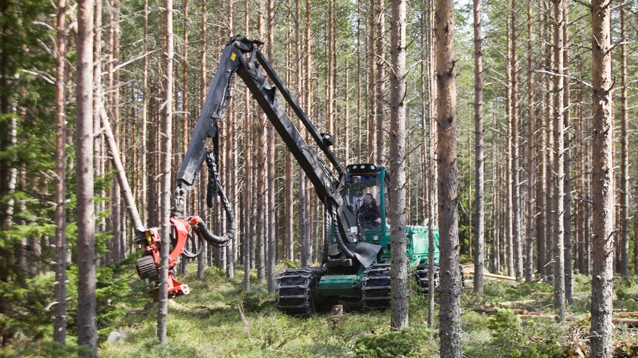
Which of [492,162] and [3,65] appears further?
[492,162]

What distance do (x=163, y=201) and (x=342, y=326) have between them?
457cm

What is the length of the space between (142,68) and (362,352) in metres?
19.6

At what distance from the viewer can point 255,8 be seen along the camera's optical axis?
73.9 ft

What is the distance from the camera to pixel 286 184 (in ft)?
68.3

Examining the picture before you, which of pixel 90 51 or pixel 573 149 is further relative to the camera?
pixel 573 149

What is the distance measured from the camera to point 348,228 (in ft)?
44.0

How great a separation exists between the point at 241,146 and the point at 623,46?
62.1ft

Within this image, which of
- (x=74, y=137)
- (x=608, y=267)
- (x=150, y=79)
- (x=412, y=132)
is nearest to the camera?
(x=608, y=267)

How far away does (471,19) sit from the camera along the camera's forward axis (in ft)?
88.3

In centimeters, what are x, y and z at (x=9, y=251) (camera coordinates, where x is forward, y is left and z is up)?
(873, 481, -113)

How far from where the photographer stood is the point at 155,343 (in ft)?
36.7

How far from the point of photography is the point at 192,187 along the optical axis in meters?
8.30

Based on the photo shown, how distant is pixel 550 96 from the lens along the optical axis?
64.8ft

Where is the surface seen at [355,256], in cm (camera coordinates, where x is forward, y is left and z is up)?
(1334, -86, -184)

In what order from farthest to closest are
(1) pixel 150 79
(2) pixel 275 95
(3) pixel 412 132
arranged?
(3) pixel 412 132 → (1) pixel 150 79 → (2) pixel 275 95

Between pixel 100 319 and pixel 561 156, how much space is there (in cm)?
992

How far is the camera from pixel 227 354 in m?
9.88

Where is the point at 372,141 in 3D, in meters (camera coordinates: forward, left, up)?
(24.39, -2.32, 1.65)

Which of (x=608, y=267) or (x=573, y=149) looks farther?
(x=573, y=149)

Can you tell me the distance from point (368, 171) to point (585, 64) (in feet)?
53.8

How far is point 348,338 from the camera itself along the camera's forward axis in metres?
10.9

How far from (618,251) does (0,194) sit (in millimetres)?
38466
